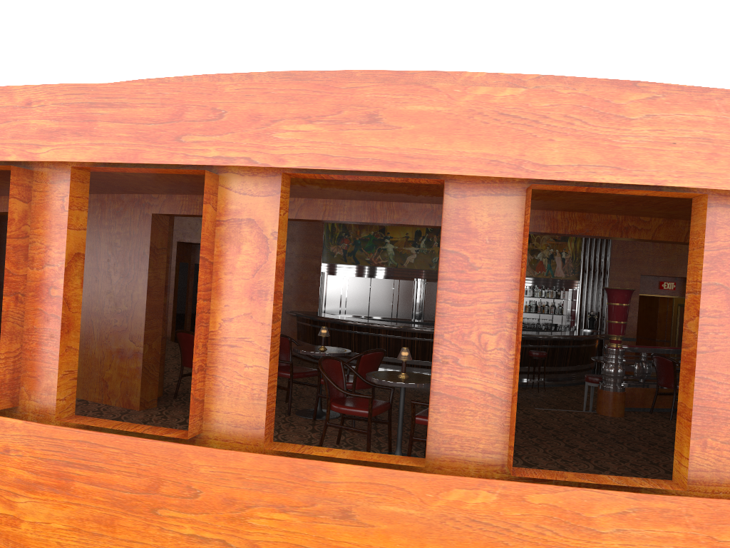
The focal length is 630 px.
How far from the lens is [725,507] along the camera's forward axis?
3.00 m

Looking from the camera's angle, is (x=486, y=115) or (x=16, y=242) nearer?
(x=486, y=115)

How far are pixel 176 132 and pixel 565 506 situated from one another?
2.73m

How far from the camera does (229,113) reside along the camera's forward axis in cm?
327

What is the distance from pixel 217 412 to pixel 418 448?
110 inches

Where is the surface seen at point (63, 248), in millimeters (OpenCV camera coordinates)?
(-1796, -203, 3769)

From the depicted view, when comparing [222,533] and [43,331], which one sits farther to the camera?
[43,331]

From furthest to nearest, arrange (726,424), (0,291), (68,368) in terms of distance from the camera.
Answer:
1. (0,291)
2. (68,368)
3. (726,424)

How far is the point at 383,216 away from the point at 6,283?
10.4 feet

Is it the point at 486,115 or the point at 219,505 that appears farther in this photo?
the point at 219,505

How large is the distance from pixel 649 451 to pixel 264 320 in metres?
4.68

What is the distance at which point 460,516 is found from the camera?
308 cm

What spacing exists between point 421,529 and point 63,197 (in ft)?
9.11

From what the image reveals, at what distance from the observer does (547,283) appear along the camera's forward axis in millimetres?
15307

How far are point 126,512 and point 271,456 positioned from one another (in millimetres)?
896

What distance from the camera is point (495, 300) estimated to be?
3275 mm

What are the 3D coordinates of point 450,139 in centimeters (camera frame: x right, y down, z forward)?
(42, -70, 308)

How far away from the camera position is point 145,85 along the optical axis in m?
3.39

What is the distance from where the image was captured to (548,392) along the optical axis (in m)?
12.0

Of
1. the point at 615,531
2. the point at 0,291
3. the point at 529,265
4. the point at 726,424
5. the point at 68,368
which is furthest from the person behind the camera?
the point at 529,265

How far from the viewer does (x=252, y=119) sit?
10.6 feet

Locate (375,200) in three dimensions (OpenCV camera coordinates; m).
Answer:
(0.09, -0.75, 5.77)

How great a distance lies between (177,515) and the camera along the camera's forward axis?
10.9 ft
